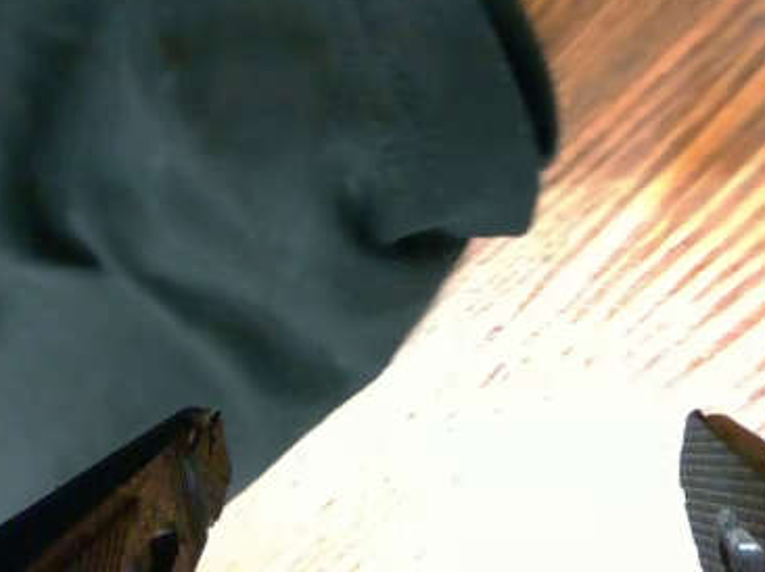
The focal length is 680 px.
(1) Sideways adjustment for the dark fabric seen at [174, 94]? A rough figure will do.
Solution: left 5 centimeters
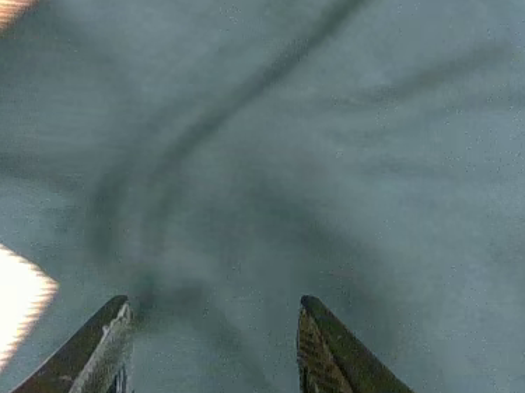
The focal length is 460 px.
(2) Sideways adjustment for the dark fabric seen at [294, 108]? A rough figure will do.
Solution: right 3 centimeters
